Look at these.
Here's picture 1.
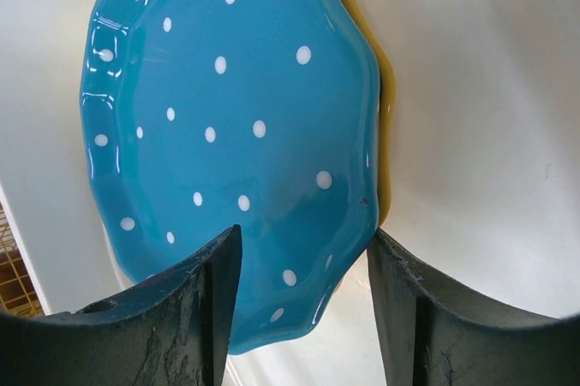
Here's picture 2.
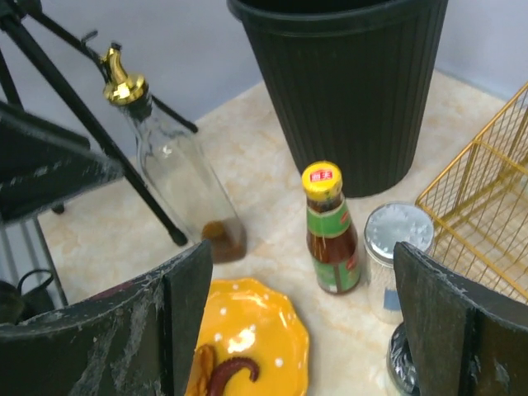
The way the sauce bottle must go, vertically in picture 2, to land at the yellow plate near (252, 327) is down.
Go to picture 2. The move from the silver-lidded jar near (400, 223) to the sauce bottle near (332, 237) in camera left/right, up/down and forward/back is 5.5 cm left, 1.5 cm down and 2.8 cm forward.
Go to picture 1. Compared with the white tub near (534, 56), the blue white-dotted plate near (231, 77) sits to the left in the photo.
